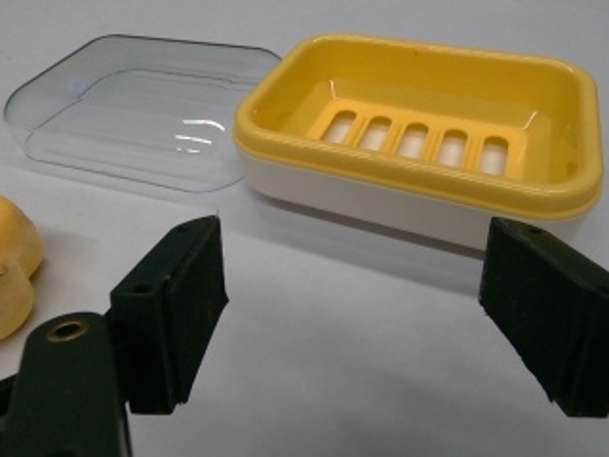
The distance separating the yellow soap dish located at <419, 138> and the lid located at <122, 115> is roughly 16 centimetres.
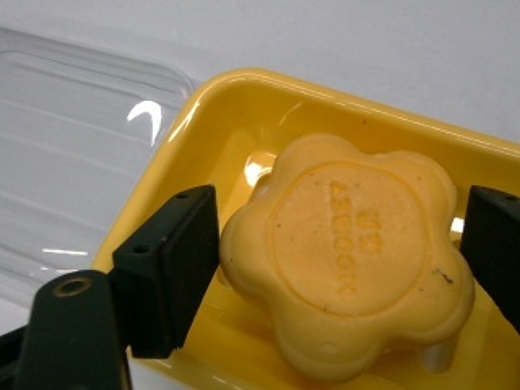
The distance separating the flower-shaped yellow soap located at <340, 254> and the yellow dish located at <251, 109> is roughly 7 centimetres.
